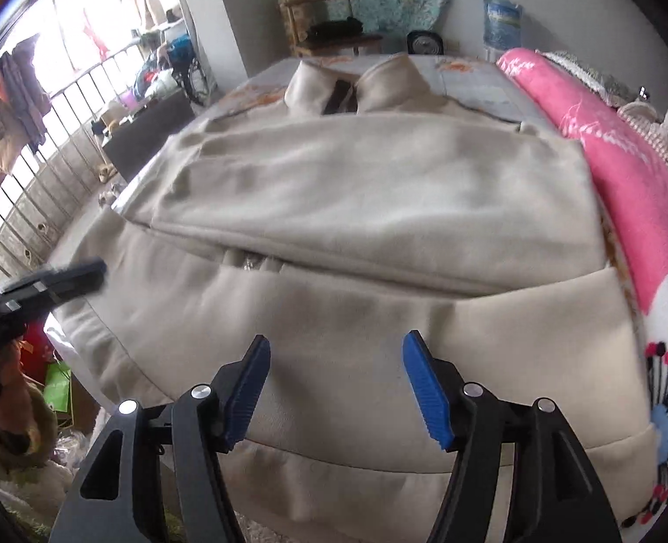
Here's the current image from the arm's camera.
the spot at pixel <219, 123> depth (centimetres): 31.6
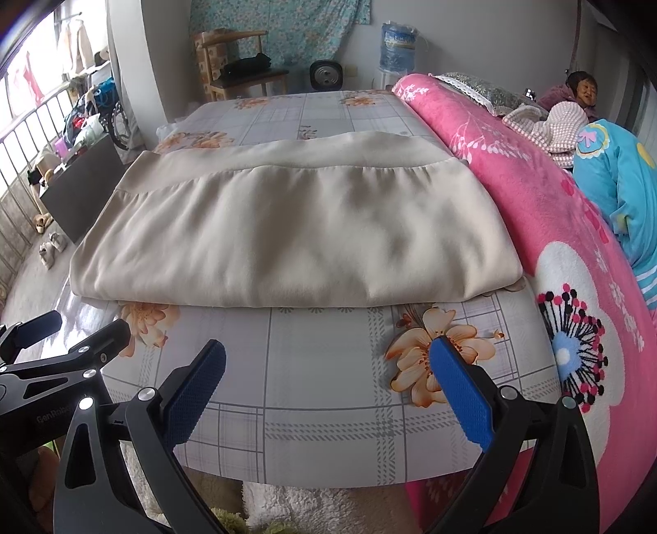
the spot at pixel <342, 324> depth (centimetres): 19.9
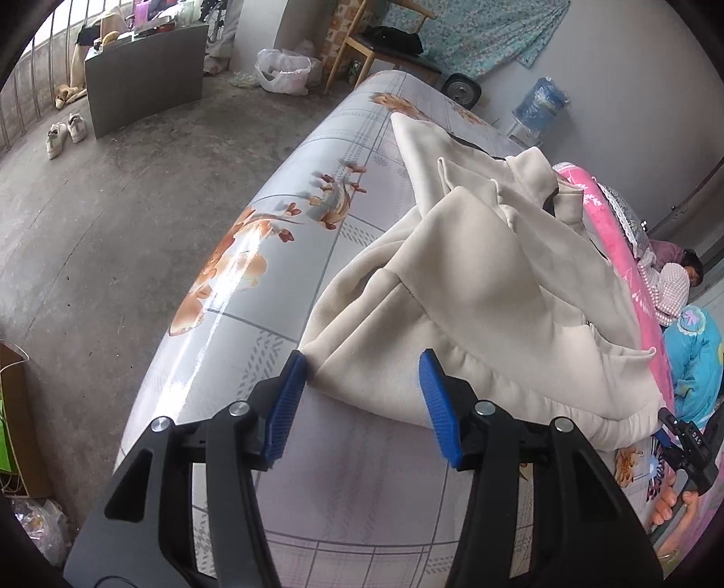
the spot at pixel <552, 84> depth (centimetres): 107.9
